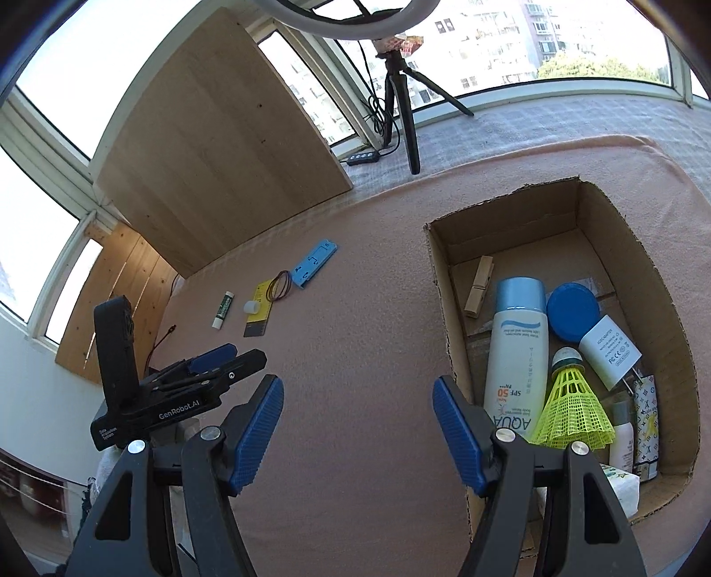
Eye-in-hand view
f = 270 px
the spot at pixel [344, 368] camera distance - 0.28 m.
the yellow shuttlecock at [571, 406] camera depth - 0.12 m.
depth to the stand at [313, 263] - 0.37 m.
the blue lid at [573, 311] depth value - 0.17 m.
